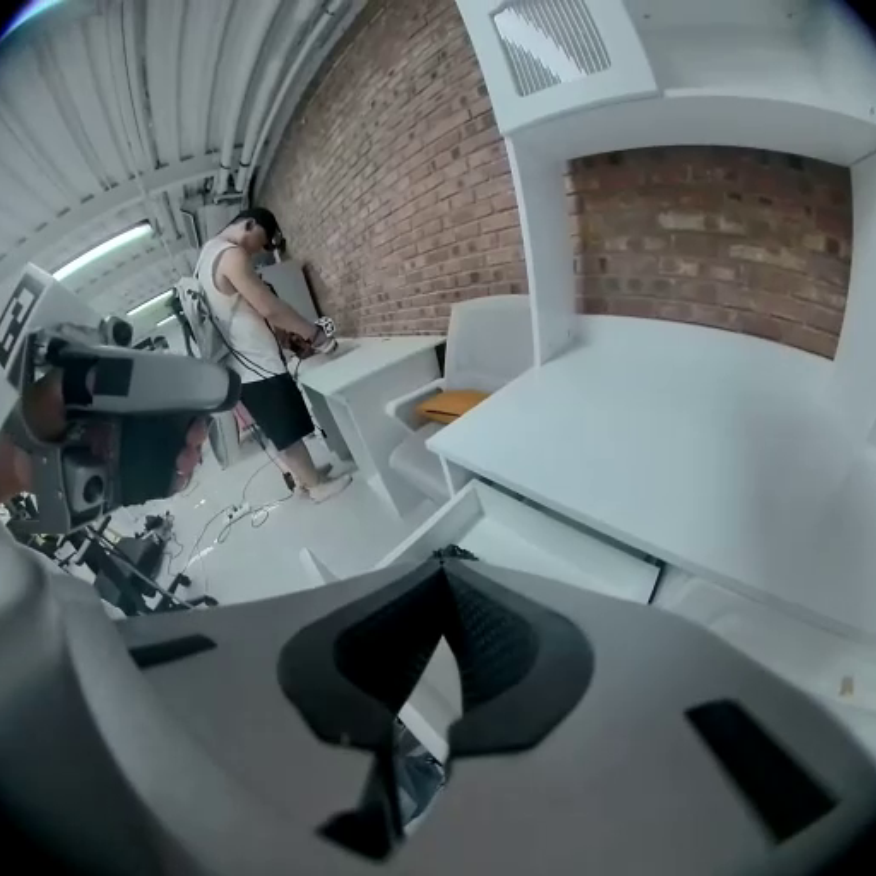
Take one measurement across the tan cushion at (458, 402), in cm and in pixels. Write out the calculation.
Real span ≈ 26.7 cm
Endpoints: (422, 417), (484, 392)
Apparent span = √((484 − 422)² + (417 − 392)²) = 67 px
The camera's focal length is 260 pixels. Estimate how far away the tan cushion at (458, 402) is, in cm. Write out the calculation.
Distance from the camera = focal length × real span ÷ apparent span = 260 × 26.7 ÷ 67 = 103.6 cm
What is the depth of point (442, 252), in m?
0.89
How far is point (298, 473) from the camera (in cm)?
147.1
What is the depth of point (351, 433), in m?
1.12
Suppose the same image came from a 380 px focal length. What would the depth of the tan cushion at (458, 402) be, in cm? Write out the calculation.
Distance from the camera = focal length × real span ÷ apparent span = 380 × 26.7 ÷ 67 = 151.4 cm
